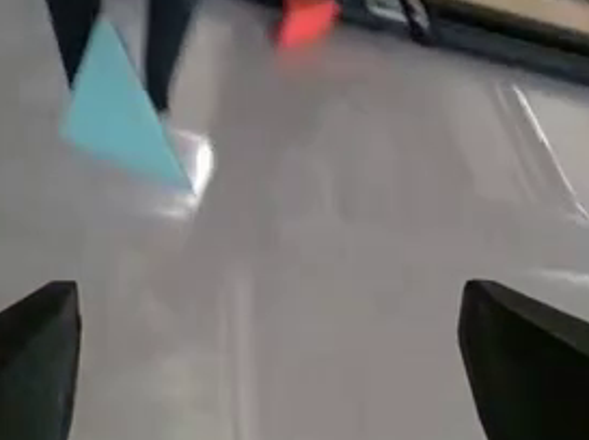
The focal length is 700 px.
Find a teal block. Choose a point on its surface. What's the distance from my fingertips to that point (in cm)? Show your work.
Where the fingertips would meet: pixel (262, 320), depth ~ 10.9 cm
Teal block: pixel (113, 126), depth ~ 19.9 cm
Forward = object depth - fingertip depth = 19.9 - 10.9 = 9.0 cm
Right of the fingertips ~ -3.3 cm
Down from the fingertips ~ -4.0 cm
Straight-line distance = sqrt(forward**2 + right**2 + down**2) = sqrt(9.0**2 + (-3.3)**2 + (-4.0)**2) = 10.4 cm
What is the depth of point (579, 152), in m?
0.528
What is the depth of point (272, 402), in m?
0.307
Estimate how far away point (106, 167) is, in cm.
38.7
